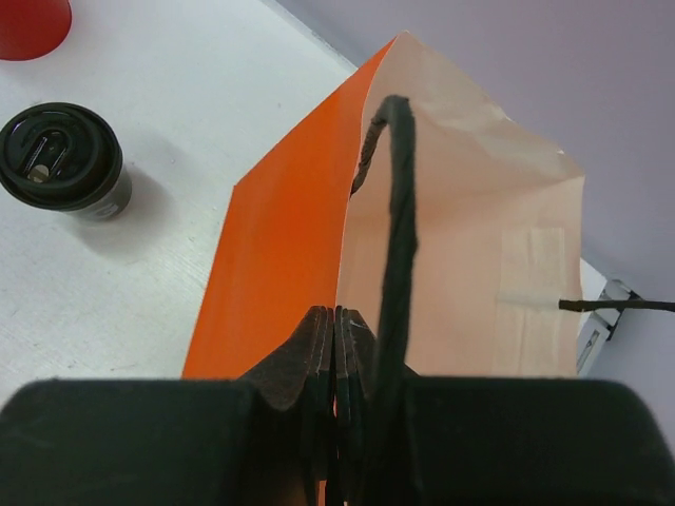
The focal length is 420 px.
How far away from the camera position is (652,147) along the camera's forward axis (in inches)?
14.00

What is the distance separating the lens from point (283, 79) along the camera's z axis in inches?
18.76

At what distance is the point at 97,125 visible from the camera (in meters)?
0.33

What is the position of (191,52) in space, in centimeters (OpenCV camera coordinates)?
(-16.1, -22.3, 46.0)

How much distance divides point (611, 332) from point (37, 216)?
678mm

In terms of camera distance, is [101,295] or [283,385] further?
[101,295]

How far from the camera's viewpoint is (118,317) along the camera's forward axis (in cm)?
39.7

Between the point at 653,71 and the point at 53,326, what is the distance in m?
0.55

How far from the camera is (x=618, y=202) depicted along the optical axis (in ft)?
1.41

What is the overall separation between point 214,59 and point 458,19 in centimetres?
26.4

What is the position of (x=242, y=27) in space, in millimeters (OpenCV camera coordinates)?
(-108, -260, 478)

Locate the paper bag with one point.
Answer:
[280, 253]

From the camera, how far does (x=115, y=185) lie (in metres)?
0.34

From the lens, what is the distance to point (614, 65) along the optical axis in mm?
321

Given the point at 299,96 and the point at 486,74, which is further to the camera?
the point at 299,96

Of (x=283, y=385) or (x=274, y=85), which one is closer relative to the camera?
(x=283, y=385)

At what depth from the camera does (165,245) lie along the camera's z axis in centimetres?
41.7

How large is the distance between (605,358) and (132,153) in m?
0.61
